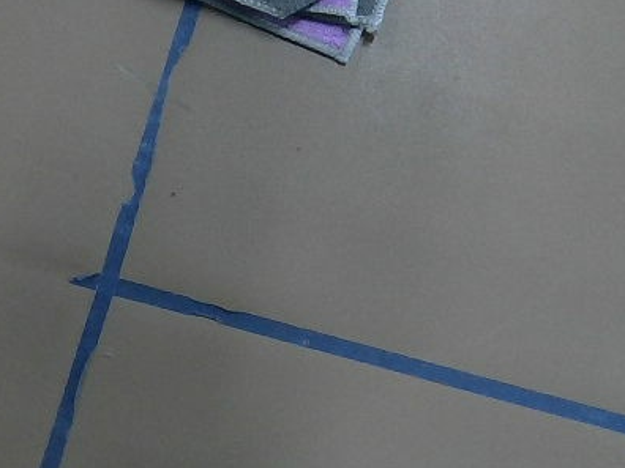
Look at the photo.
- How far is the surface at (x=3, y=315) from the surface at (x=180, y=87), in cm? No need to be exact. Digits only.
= 16
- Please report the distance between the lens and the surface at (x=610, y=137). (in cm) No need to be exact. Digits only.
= 42
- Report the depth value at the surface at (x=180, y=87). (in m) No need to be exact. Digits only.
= 0.41
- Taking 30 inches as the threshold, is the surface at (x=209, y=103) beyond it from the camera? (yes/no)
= no
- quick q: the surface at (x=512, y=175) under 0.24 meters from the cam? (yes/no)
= no
